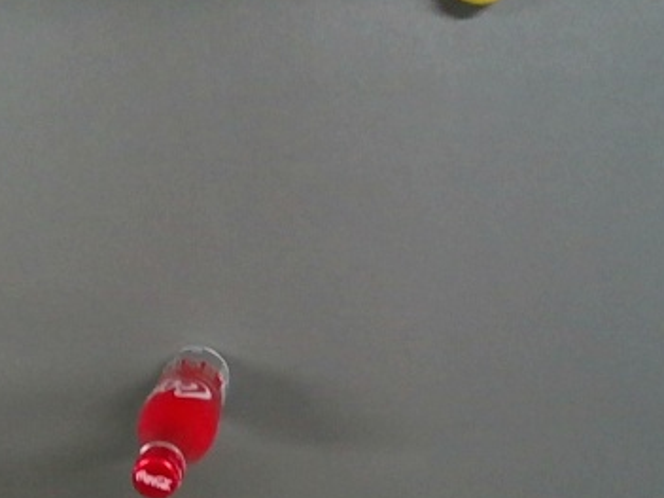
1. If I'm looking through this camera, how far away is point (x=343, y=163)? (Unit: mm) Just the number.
564
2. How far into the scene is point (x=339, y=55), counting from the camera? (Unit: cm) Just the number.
55.3
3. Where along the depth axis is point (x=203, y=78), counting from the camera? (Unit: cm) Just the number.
54.7
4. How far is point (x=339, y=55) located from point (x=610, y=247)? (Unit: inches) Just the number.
10.1
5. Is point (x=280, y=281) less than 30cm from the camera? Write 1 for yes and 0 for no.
0
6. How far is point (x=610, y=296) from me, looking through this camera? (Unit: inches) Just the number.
23.5
